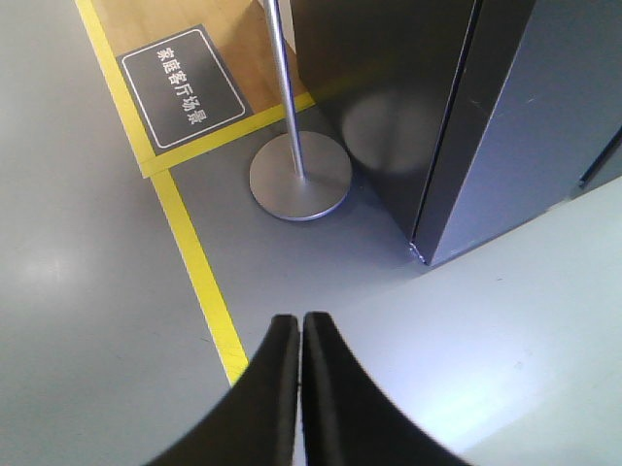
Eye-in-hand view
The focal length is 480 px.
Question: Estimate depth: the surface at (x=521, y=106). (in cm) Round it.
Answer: 64 centimeters.

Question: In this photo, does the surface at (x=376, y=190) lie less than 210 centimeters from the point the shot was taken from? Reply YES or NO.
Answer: YES.

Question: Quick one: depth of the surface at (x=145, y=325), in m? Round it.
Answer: 1.13 meters.

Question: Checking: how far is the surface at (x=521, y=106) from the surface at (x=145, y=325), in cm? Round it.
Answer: 91 centimeters.

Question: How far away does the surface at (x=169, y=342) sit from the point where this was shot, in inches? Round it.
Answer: 43 inches.

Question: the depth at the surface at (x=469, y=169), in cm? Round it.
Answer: 73 centimeters.

